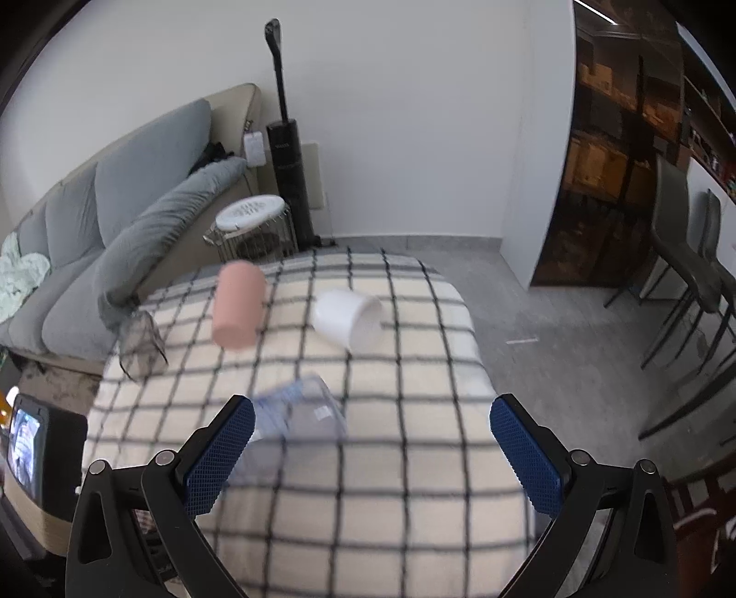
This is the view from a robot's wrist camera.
What's the z-distance of pixel (428, 207) from the camera? No need to be exact. Don't use digits.
Answer:
One hundred thirty-one centimetres.
Depth reading at pixel (387, 97)? No need to be exact. Don't use digits.
Answer:
Ninety-three centimetres.
Give me the depth of pixel (284, 117). No need to be exact. Don't use digits.
Answer:
Eighty-four centimetres.
Guess how far pixel (589, 441) is from the lens. No need to be exact. Don't use digits.
Answer:
Sixty-six centimetres.
What's the spatial distance between pixel (163, 285) and pixel (589, 441)? No need to be exact. Don't use digits.
Answer:
One hundred thirty centimetres.
Would you say pixel (476, 500) or pixel (163, 285) is farther from the camera?
Answer:
Pixel (163, 285).
Tell me the distance between the camera and pixel (313, 506). No need to be exact. Don't use digits.
Answer:
Twenty-one centimetres.
